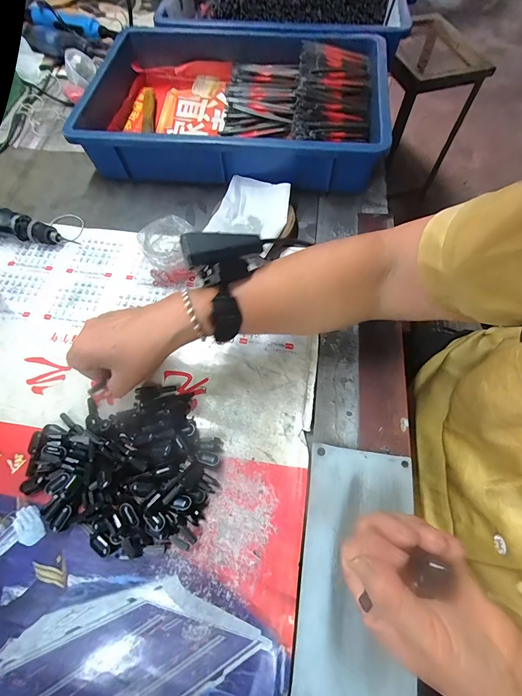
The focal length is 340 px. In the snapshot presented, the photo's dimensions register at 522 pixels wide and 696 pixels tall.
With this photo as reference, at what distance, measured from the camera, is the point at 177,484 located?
30.5 cm

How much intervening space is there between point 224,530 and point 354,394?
0.186 m

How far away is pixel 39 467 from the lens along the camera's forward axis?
1.076 ft

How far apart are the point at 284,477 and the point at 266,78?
0.604m

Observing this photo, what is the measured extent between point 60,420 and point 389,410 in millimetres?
344

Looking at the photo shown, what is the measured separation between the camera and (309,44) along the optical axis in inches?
21.53

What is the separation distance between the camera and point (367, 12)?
677 mm

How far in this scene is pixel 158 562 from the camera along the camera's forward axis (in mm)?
301

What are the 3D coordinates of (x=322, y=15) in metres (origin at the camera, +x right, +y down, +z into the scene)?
(0.125, -0.675, 0.686)

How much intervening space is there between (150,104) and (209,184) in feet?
0.737

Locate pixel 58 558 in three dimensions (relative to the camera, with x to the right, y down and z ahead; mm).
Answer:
(-183, 190, 304)

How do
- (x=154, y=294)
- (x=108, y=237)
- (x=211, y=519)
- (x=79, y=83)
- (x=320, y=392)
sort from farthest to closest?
(x=79, y=83) > (x=108, y=237) > (x=154, y=294) > (x=320, y=392) > (x=211, y=519)

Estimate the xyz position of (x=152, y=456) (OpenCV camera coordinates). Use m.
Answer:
(-0.103, 0.102, 0.319)

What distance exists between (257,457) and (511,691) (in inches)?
8.71

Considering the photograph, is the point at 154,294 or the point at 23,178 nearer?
the point at 154,294

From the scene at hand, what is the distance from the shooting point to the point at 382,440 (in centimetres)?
33.7

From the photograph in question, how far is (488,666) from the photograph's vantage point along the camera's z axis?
0.189m

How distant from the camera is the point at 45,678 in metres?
0.269

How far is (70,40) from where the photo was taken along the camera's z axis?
24.79 inches

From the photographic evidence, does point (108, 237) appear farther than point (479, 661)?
Yes

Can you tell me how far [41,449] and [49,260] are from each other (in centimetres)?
26.0

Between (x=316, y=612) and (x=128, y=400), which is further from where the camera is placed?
(x=128, y=400)

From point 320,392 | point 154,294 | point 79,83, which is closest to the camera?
point 320,392
